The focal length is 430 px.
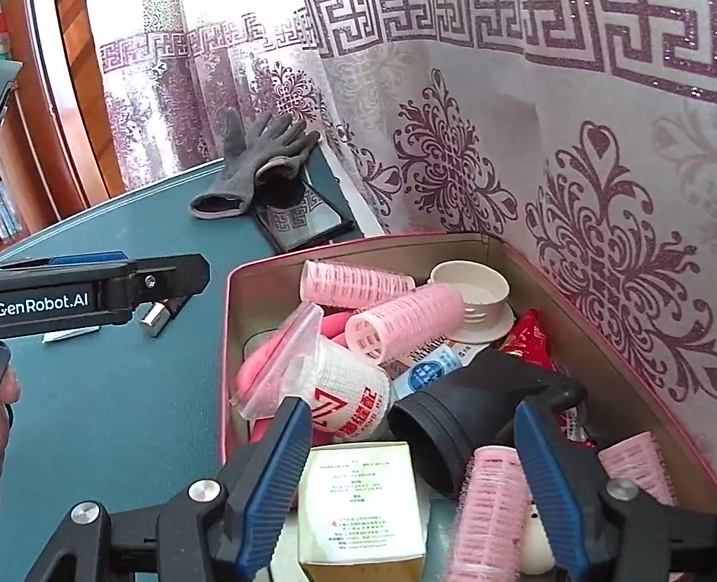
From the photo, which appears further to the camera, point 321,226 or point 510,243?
point 321,226

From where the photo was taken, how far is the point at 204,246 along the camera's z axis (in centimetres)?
44.0

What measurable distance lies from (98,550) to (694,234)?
0.17 meters

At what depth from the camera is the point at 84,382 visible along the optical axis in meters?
0.31

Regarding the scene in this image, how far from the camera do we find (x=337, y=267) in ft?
0.86

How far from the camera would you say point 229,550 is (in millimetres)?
64

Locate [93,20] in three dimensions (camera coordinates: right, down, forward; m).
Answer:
(-0.463, -0.448, 0.515)

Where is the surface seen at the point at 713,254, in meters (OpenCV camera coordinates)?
(0.109, -0.012, 0.100)

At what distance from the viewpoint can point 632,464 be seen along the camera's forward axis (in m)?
0.14

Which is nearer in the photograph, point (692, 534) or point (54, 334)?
point (692, 534)

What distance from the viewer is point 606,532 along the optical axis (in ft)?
0.19

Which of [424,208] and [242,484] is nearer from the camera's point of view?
[242,484]

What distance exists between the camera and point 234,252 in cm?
41.6

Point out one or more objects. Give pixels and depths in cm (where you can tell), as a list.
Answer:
- pink tin box [235, 321]
- small carton [361, 504]: 14.3 cm
- grey glove [252, 170]: 47.9 cm

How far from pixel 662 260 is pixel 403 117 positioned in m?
0.23

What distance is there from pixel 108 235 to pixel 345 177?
0.34 m

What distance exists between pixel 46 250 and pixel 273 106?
0.43 metres

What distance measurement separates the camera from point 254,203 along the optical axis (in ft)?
1.55
